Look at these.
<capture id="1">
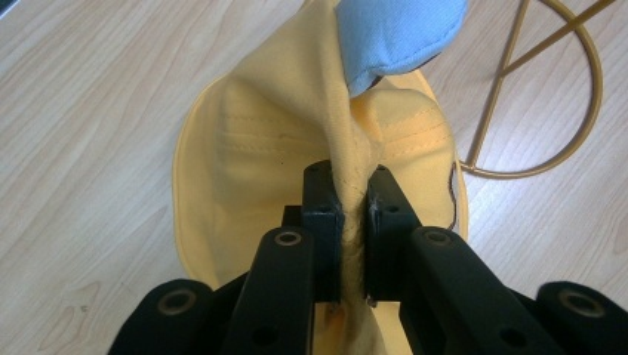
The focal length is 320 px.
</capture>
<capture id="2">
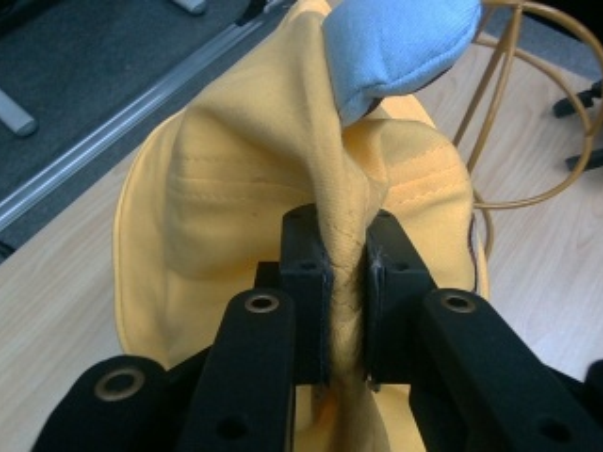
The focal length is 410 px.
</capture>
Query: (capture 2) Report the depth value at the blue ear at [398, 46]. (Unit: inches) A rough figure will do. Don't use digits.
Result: three inches
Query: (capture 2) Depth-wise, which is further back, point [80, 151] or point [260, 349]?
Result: point [80, 151]
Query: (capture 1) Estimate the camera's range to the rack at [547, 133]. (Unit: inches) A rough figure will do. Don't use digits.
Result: ten inches
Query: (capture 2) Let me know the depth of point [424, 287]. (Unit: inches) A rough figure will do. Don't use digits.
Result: three inches
